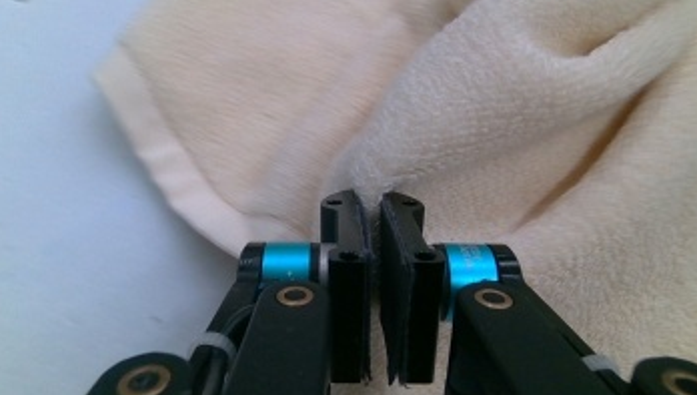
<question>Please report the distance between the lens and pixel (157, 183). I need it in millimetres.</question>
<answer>149mm.</answer>
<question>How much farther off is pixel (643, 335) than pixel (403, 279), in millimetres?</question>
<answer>by 64mm</answer>
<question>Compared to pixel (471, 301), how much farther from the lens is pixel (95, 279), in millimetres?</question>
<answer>About 60mm.</answer>
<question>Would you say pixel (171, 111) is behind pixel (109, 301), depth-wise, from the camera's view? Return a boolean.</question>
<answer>True</answer>
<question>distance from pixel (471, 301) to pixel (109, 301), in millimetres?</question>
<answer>Approximately 111mm.</answer>
